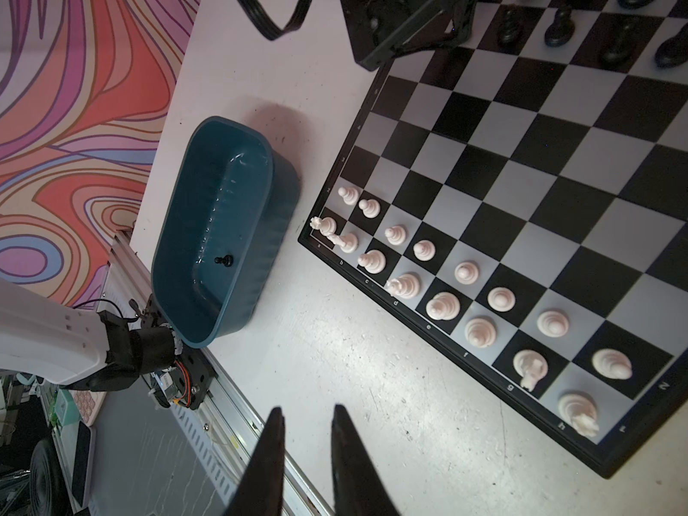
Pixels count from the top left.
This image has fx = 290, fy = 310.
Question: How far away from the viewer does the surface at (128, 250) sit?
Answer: 0.537 m

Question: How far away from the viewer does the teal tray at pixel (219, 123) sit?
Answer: 0.323 m

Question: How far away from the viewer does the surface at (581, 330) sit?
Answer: 0.207 m

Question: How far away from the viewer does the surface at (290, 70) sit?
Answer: 0.358 m

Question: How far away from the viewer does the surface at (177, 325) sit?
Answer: 0.339 m

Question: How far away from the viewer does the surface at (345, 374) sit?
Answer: 0.298 m

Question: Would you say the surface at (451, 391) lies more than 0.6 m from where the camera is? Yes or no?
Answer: no

